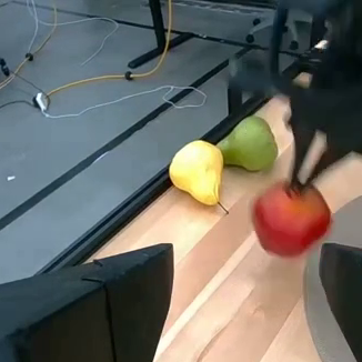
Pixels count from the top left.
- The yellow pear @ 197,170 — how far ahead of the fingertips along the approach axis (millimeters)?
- 396 millimeters
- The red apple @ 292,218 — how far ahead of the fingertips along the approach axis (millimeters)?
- 212 millimeters
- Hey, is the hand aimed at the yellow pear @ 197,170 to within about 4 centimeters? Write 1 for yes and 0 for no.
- 0
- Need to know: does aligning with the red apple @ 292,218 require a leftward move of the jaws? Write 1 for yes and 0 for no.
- 0
